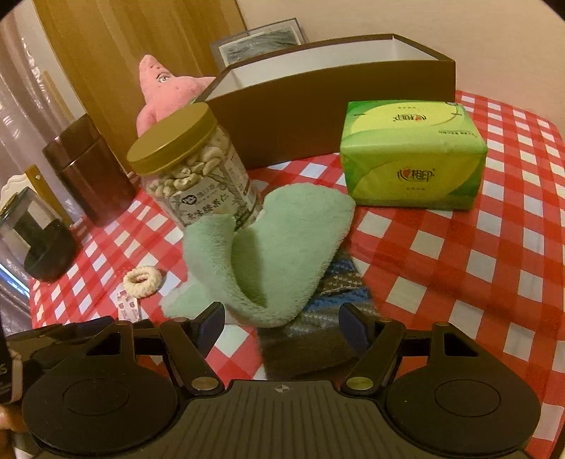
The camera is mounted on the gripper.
Query: Estimate, in the real 3D scene, the distance from the spot at pixel (200, 151) to the spot at pixel (423, 62). Measure in m. Number only.
Result: 0.27
Query: Has the spot at pixel (203, 260) got more than 0.1 m of space between it and the camera?
Result: Yes
Query: How far away from the viewer does the spot at pixel (145, 137) sit in m? Number only.
Result: 0.22
Query: If I'm looking through this camera, how far away is the spot at pixel (178, 232) in m? Number only.
Result: 0.33
Query: So how far is the spot at pixel (203, 260) from the spot at pixel (178, 232) in m? Number only.
Result: 0.18
Query: From where this photo was taken, how far away is the spot at pixel (410, 166) in m? Number only.
Result: 0.20
Query: Work out how far the spot at pixel (200, 151) is from the camera's viewpoint. Measure in m. Number only.
Result: 0.21
Query: how far the spot at pixel (145, 137) from the spot at pixel (187, 168)
Measure in m. Number only.
Result: 0.07
